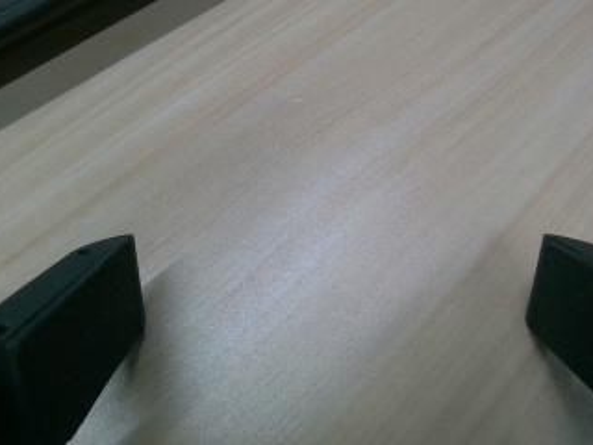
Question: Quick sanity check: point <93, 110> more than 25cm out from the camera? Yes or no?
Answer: No

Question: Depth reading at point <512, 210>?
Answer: Point <512, 210> sits about 12.3cm away.

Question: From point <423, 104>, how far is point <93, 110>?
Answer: 11.8cm or so.

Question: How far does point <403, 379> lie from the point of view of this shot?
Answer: Roughly 10.3cm.

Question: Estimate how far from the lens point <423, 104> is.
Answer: 14.2cm or so.

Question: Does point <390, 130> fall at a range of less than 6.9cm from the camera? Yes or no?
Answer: No

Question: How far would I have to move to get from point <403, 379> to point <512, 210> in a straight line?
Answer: Straight line: 6.2cm.

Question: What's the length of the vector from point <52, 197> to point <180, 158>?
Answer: 4.3cm or so.

